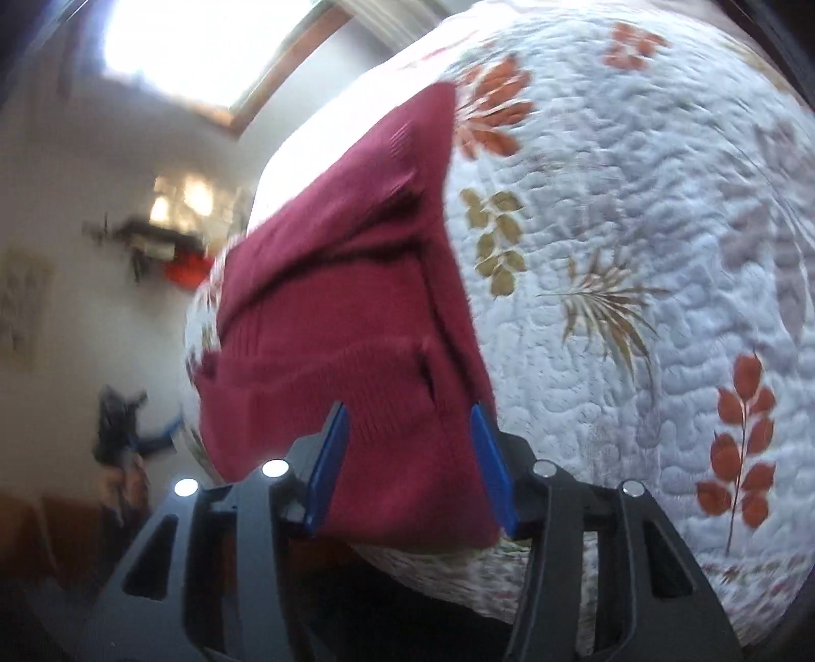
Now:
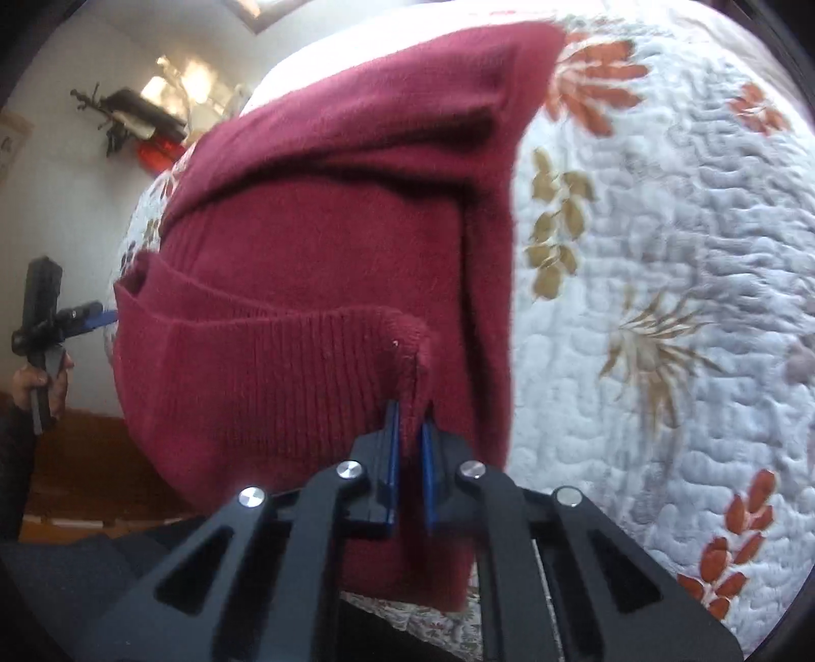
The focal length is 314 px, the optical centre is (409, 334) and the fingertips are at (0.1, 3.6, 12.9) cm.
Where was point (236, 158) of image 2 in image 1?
[265, 265]
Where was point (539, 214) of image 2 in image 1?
[479, 237]
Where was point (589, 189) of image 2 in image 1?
[515, 200]
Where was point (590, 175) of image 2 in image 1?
[512, 189]
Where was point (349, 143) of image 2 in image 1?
[336, 238]
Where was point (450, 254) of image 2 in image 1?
[418, 290]
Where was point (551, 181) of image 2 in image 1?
[483, 208]
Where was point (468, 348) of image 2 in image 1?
[446, 346]
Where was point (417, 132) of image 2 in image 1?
[374, 216]
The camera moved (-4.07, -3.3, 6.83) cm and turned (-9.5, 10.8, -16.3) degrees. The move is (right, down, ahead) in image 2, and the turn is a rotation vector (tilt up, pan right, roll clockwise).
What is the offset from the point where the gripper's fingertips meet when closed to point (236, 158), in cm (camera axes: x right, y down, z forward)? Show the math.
In image 1: (265, 265)
Lens distortion: too large to triangulate
Depth by eye ~ 18.3 cm
Right of the camera ~ -13.1 cm
Down from the camera ~ -13.4 cm
From the fingertips = (right, down, depth) - fingertips = (-13.1, -13.4, 18.3) - (0.1, 3.6, 12.9) = (-13.2, -17.0, 5.4) cm
Would closing now pinch that exact spot? no
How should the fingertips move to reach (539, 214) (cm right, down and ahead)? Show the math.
In image 1: (479, 237)
Lens distortion: too large to triangulate
Depth by eye ~ 16.9 cm
Right of the camera ~ 7.9 cm
Down from the camera ~ -7.3 cm
From the fingertips = (right, down, depth) - fingertips = (7.9, -7.3, 16.9) - (0.1, 3.6, 12.9) = (7.8, -10.9, 4.0) cm
Would closing now pinch that exact spot? no
